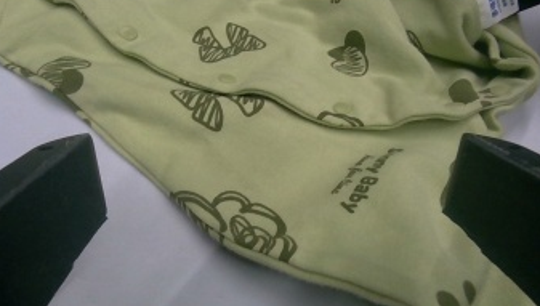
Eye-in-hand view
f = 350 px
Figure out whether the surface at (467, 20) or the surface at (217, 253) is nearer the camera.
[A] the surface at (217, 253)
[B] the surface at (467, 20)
[A] the surface at (217, 253)
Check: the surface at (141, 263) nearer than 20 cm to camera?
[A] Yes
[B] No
[A] Yes
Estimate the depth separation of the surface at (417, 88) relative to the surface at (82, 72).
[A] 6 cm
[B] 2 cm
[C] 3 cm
[C] 3 cm
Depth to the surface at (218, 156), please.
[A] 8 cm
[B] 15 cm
[B] 15 cm
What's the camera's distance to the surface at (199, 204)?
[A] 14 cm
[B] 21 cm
[A] 14 cm
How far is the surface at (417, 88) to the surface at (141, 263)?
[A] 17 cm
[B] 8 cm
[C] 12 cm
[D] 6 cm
[A] 17 cm
